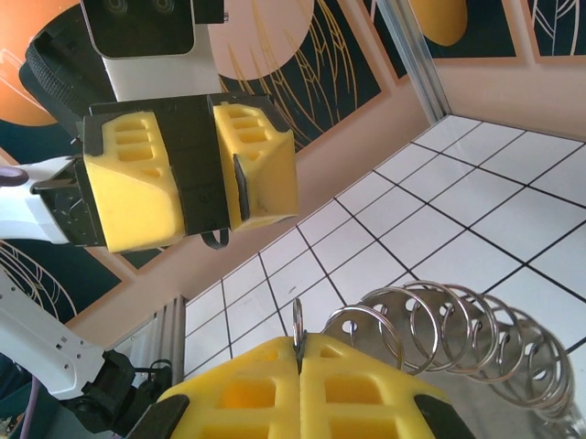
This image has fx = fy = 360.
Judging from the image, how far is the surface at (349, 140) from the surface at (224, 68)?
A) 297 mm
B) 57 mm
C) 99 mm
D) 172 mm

A

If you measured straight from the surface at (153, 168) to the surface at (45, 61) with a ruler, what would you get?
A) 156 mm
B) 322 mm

A

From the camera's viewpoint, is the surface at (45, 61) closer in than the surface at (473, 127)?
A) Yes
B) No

A

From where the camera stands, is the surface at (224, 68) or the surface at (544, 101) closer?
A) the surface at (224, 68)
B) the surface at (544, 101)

B

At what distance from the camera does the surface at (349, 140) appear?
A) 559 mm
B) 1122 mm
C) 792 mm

C

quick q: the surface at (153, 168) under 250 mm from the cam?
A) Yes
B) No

A

